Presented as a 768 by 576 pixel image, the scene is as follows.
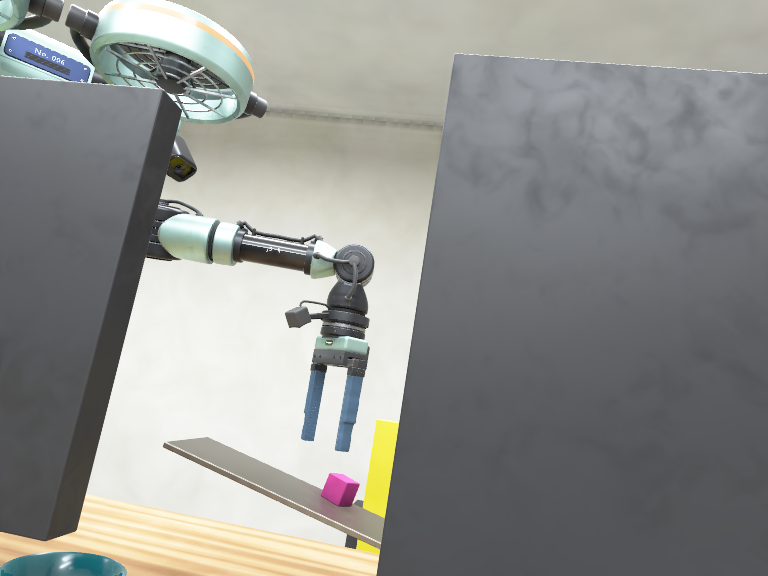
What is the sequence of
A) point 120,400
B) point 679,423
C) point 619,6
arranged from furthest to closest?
point 120,400 > point 619,6 > point 679,423

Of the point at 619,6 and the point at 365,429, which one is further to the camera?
the point at 365,429

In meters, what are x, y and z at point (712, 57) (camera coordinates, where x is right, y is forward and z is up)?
(1.711, 2.868, 1.201)

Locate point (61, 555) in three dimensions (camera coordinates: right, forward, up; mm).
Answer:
(-361, 617, -300)

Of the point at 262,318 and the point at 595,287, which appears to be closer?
the point at 595,287

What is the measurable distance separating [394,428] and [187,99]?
3.436 ft

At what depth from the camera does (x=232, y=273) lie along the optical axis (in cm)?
396.2

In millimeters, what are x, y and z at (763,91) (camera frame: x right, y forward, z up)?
(268, 388, 139)

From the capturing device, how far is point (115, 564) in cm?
61.4

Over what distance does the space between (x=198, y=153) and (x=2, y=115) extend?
399.9 cm

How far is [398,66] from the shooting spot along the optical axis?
338.1 cm

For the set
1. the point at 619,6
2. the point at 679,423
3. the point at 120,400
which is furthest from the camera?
the point at 120,400

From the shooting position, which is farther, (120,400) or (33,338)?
(120,400)

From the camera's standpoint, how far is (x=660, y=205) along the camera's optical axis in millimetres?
380

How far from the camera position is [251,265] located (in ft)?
12.986

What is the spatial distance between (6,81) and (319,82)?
3.451m

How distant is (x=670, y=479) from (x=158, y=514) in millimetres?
948

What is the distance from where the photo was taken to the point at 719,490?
0.338m

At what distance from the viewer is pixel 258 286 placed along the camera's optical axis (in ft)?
12.853

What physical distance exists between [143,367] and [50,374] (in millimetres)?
3807

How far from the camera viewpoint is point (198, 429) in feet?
12.299

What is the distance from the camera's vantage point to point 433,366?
14.76 inches

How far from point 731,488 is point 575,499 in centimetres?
9.4
